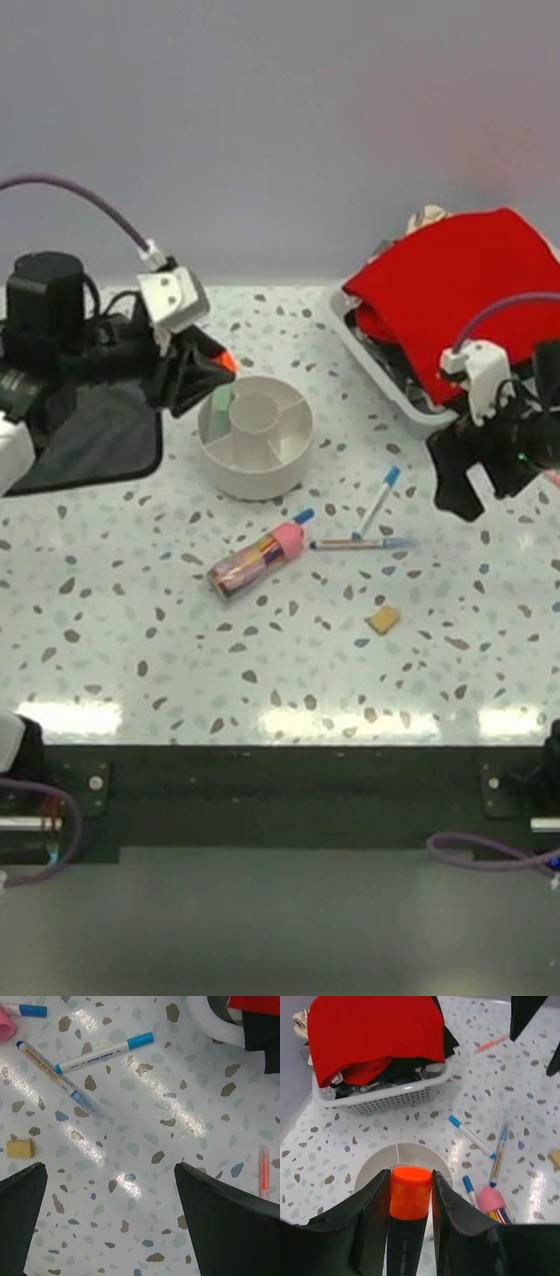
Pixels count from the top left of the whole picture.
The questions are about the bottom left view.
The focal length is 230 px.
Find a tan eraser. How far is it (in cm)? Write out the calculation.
Position in the image: (20, 1149)
Endpoints: (6, 1148), (34, 1148)
Size in pixels = 34 - 6 = 28 px
True size ~ 3.6 cm
Depth = focal length * true size / size in pixels = 230 * 3.6 / 28 = 29.6 cm
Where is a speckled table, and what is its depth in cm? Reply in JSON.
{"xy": [154, 1188], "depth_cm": 30.7}
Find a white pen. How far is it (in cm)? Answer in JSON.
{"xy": [104, 1051], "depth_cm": 27.5}
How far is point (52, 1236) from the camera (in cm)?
33.2
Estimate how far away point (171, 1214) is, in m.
0.312
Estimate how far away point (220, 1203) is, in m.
0.089
